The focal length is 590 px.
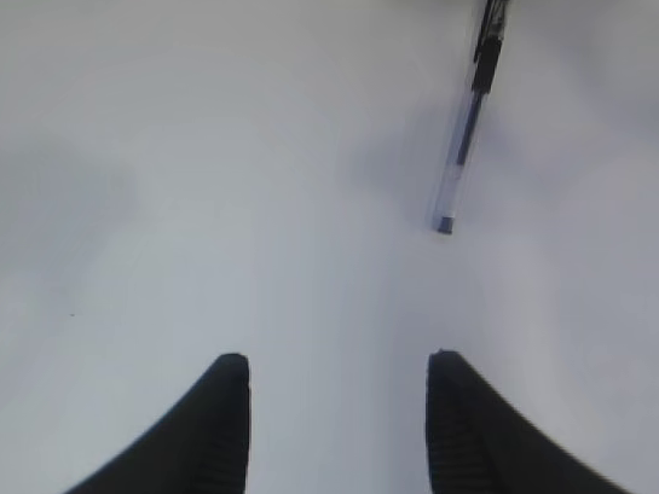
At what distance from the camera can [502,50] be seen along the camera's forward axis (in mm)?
341

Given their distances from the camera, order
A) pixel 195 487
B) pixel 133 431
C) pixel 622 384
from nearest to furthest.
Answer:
pixel 195 487 < pixel 133 431 < pixel 622 384

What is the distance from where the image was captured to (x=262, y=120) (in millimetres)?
326

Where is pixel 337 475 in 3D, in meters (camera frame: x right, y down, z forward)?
(0.004, 0.121, 0.317)

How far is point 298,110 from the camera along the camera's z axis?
12.93 inches

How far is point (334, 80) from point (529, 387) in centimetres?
20.1

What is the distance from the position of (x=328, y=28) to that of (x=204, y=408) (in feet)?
0.92

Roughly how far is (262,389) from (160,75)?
0.18 meters

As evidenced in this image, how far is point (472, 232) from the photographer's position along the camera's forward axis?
13.09 inches

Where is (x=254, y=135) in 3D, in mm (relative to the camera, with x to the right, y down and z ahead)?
(-41, -61, 325)

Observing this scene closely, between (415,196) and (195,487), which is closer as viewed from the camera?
(195,487)

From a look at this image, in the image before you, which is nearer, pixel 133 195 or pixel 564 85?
pixel 133 195

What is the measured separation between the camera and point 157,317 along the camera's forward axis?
12.39 inches

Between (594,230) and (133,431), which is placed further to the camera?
(594,230)

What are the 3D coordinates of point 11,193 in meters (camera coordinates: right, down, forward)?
(-0.166, -0.028, 0.312)

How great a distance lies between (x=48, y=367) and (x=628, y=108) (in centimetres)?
34.8

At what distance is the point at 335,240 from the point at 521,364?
4.84 inches

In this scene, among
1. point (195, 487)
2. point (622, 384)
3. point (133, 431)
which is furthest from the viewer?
point (622, 384)

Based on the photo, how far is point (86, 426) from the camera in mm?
308

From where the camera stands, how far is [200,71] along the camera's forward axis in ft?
1.07

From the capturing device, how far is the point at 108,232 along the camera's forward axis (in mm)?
315

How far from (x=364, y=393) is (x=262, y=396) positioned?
0.178 ft

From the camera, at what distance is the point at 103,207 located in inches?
12.43
